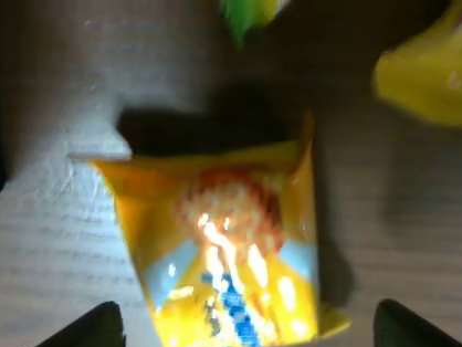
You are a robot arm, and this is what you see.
the packet at pixel column 224, row 265 fingertip range (millimetres):
19
